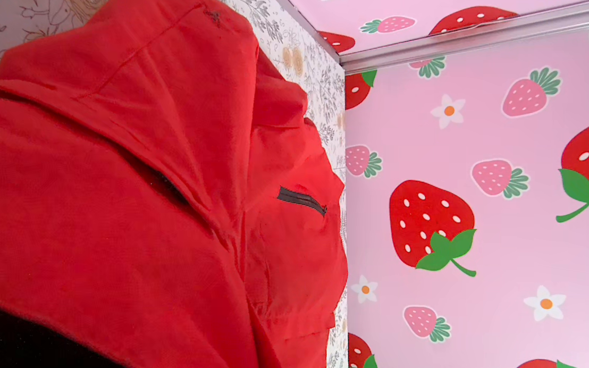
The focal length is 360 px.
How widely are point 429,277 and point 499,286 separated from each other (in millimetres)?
127

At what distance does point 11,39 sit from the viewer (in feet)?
0.61

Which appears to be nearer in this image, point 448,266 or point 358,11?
point 358,11

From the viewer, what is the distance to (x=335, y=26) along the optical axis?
2.189 ft

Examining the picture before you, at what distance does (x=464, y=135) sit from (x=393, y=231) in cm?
22.7

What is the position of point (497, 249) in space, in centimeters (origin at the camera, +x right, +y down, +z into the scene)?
(39.1, 12.2, 71.1)

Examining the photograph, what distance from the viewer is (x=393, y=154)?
2.607 ft

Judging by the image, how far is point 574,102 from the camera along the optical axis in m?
0.67

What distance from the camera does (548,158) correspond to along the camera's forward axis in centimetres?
68.3

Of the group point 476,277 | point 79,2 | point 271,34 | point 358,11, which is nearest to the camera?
point 79,2

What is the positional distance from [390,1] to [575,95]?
365 millimetres

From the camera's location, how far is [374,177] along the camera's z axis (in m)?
0.81

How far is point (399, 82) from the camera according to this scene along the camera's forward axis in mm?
791

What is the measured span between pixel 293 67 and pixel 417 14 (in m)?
0.27

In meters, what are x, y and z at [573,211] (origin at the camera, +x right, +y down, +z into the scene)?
(0.491, 0.050, 0.665)

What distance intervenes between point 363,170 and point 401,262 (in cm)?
20.7

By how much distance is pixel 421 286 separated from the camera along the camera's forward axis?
76.8 centimetres

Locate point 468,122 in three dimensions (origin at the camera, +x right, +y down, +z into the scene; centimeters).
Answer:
(33.9, -10.9, 73.9)

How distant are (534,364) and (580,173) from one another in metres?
0.34

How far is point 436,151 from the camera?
0.76 m

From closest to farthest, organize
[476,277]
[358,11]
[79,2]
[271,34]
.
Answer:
[79,2] → [271,34] → [358,11] → [476,277]

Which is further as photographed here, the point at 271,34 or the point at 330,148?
the point at 330,148

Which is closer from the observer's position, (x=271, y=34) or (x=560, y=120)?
(x=271, y=34)
